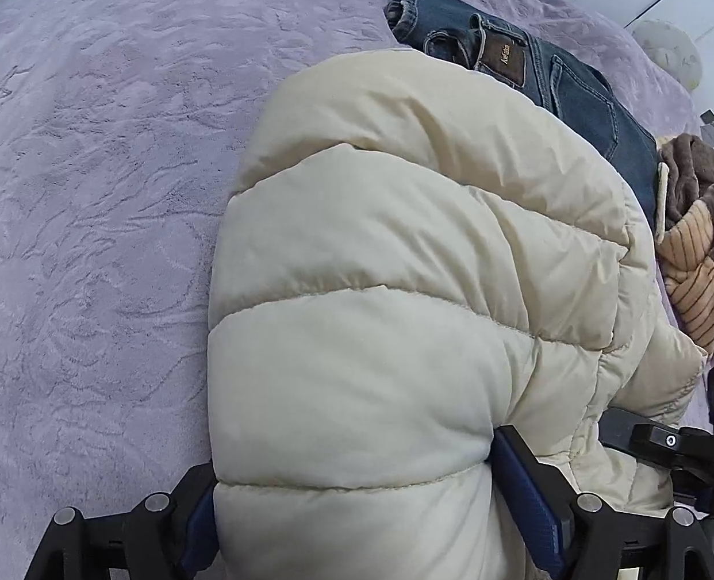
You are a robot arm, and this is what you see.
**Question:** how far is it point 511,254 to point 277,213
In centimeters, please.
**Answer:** approximately 7.0 centimeters

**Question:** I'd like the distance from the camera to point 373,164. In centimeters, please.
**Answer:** approximately 9.4 centimeters

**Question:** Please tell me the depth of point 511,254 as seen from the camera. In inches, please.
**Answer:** approximately 4.0 inches

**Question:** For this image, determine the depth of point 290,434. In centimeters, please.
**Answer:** approximately 7.1 centimeters

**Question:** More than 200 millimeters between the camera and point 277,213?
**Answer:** no

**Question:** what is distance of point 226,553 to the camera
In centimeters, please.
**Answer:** approximately 7.2 centimeters

